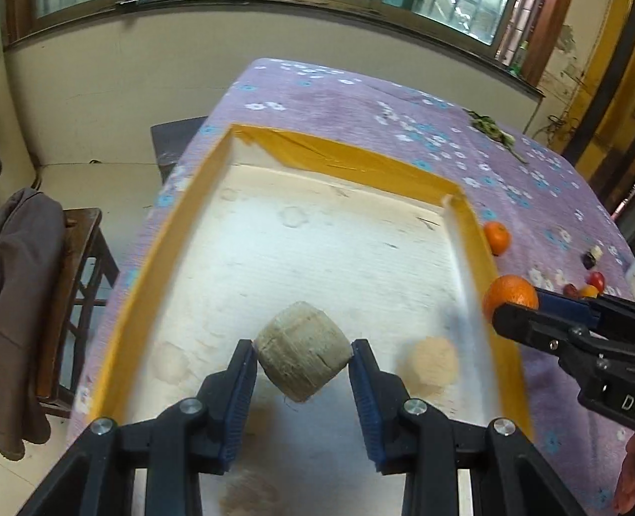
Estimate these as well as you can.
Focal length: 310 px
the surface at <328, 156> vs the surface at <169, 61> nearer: the surface at <328, 156>
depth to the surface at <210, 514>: 10.4 centimeters
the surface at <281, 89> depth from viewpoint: 43.0 centimeters
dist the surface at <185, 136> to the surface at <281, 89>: 49.4 centimeters
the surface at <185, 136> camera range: 78.9 centimeters
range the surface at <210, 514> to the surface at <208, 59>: 137.8 centimeters
